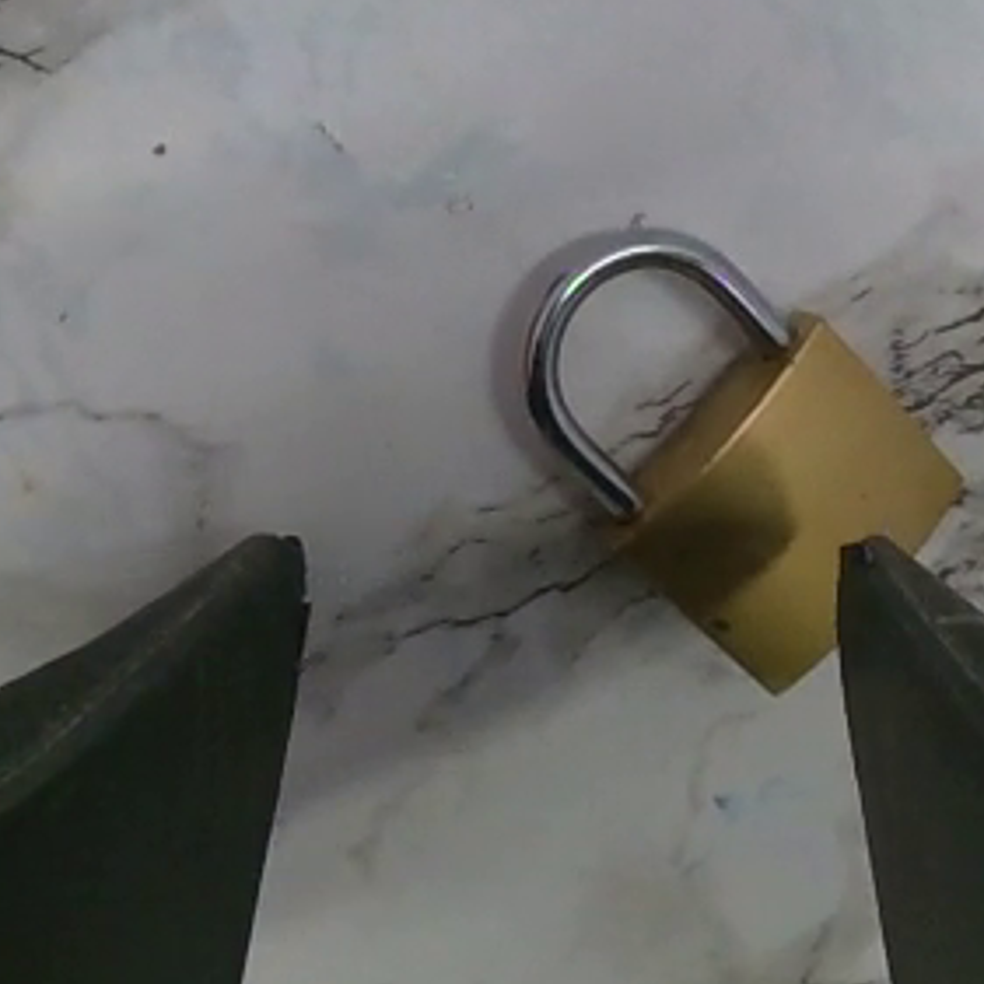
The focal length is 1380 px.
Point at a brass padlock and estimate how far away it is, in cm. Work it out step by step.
Position in the image: (800, 463)
Edges: (618, 540), (829, 329)
Span in pixels = sqrt((829 - 618)^2 + (540 - 329)^2) = 298 px
True span: about 3.5 cm
Depth = focal length * true span / span in pixels = 1380 * 3.5 / 298 = 16.2 cm
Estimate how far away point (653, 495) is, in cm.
16.1
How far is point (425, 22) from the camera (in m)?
0.145
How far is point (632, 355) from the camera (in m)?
0.163
